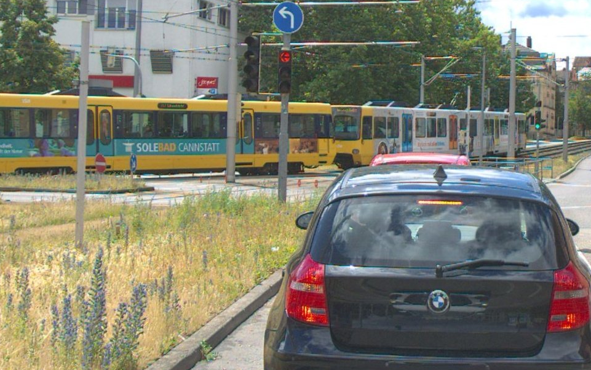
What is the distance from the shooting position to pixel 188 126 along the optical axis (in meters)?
46.0

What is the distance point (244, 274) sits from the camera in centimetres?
1054

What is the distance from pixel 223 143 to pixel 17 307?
38.8 meters

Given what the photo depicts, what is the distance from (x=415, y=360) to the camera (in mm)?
4259

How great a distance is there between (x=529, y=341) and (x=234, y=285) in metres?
5.82

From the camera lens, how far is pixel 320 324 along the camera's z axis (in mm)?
4541

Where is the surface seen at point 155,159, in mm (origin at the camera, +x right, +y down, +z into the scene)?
(-6087, -1088, 44481)

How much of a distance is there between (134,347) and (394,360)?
2360mm

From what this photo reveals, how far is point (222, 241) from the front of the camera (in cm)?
1306

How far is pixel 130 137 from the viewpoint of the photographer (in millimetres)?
43593

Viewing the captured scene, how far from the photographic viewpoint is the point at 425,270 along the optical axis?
177 inches

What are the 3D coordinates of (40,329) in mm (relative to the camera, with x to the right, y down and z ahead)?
(-1842, 995, 7493)

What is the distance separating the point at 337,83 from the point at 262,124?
23.7m

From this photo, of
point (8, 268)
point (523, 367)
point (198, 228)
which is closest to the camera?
point (523, 367)

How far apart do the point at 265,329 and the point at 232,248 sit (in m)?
3.75

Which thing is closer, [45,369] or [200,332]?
[45,369]

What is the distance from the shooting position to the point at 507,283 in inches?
167

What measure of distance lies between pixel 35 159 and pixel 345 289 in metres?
38.2

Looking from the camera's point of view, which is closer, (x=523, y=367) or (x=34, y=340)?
(x=523, y=367)

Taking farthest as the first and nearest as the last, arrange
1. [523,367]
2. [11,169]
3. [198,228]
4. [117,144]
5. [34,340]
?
[117,144]
[11,169]
[198,228]
[34,340]
[523,367]

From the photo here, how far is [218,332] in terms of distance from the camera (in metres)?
7.80

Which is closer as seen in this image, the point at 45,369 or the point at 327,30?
the point at 45,369

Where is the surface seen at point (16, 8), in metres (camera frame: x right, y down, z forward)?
(-17.47, -10.64, 64.52)
